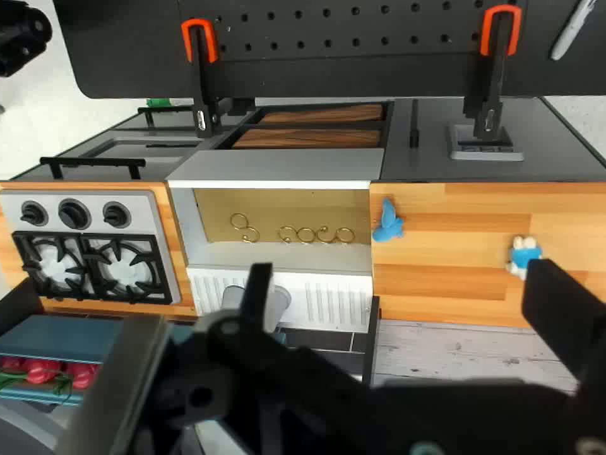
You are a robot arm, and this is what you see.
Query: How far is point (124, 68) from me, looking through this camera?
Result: 0.510 m
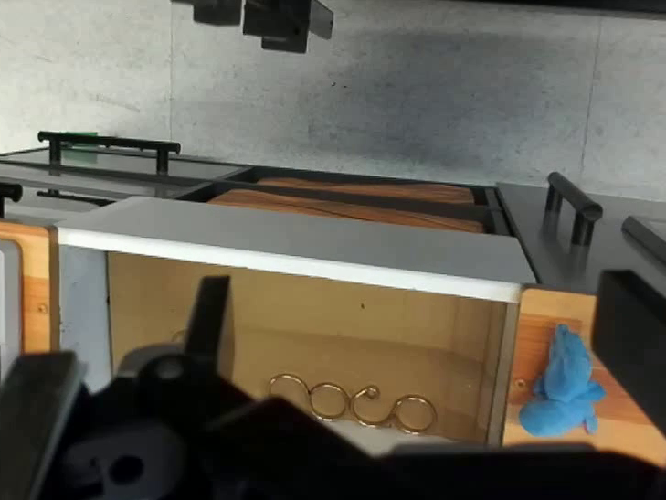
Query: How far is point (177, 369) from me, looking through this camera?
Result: 0.113 m
